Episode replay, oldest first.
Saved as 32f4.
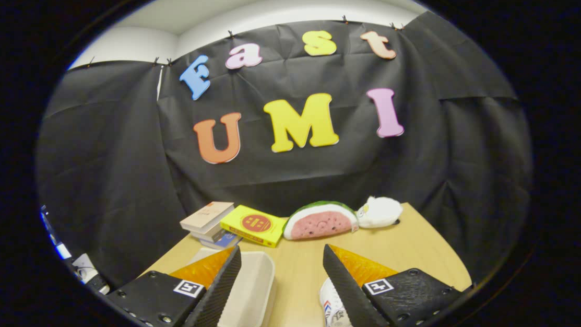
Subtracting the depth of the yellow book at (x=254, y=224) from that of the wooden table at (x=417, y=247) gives -11 inches.
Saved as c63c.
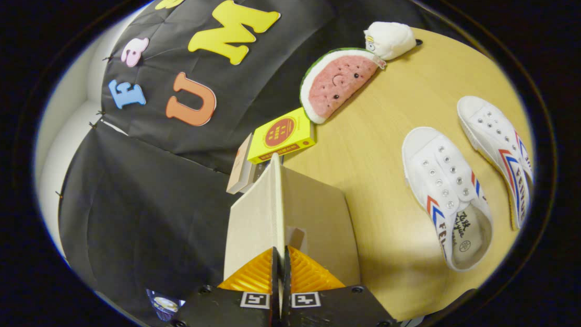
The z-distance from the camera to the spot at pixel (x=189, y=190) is 36 inches.
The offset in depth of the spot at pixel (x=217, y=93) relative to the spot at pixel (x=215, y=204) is -10 inches.
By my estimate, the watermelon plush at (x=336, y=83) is 15 inches from the camera.
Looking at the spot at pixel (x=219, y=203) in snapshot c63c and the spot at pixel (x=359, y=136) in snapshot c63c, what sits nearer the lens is the spot at pixel (x=359, y=136) in snapshot c63c.
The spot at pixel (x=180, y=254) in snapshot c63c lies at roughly 29 inches from the camera.
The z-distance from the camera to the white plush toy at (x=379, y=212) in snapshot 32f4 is 22 inches.
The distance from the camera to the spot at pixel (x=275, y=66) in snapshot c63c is 24 inches.
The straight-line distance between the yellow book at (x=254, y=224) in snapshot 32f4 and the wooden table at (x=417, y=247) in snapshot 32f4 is 25 inches.
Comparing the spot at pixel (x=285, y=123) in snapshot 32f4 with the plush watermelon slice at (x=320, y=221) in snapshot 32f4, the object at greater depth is the spot at pixel (x=285, y=123) in snapshot 32f4.
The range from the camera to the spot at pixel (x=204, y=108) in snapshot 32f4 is 37 inches.
